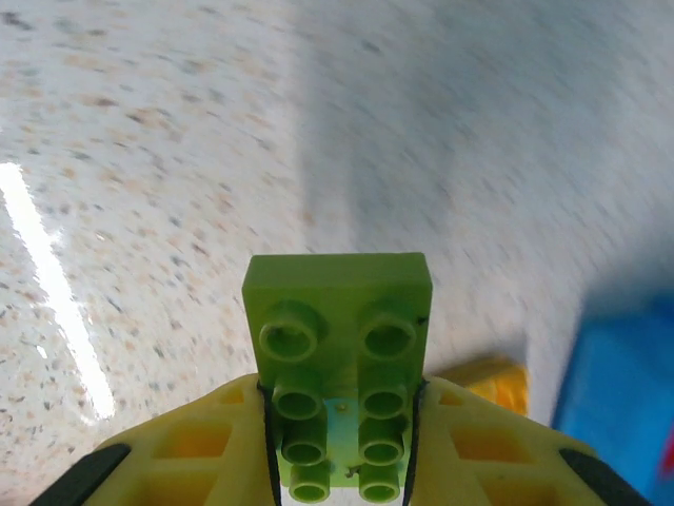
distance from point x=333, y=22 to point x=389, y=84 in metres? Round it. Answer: approximately 0.03 m
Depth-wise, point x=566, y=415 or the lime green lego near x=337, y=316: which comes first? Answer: the lime green lego near x=337, y=316
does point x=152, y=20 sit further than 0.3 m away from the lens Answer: no
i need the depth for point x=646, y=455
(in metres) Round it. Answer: approximately 0.16 m
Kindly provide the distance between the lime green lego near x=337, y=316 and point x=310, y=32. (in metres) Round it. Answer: approximately 0.09 m
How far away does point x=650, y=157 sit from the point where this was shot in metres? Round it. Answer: approximately 0.17 m
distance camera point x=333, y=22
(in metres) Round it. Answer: approximately 0.12 m
